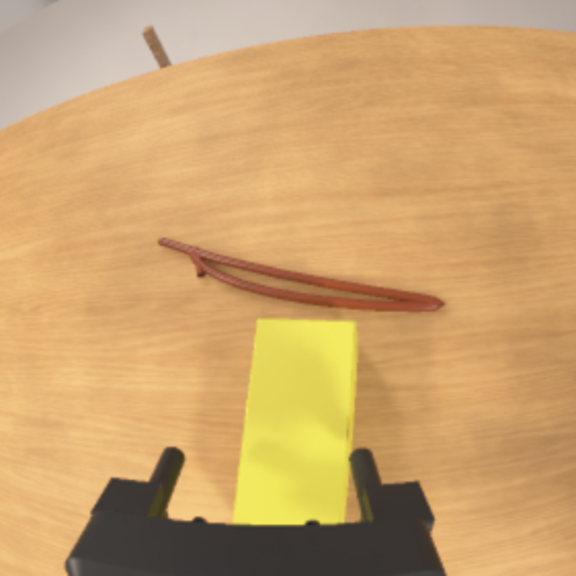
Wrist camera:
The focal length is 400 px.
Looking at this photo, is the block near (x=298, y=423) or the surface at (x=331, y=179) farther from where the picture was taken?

The surface at (x=331, y=179).

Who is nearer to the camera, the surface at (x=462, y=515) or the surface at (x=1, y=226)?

The surface at (x=462, y=515).

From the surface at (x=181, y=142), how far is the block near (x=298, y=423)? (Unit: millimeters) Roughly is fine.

286 millimetres.

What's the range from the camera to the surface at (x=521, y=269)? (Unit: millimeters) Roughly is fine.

245 millimetres.

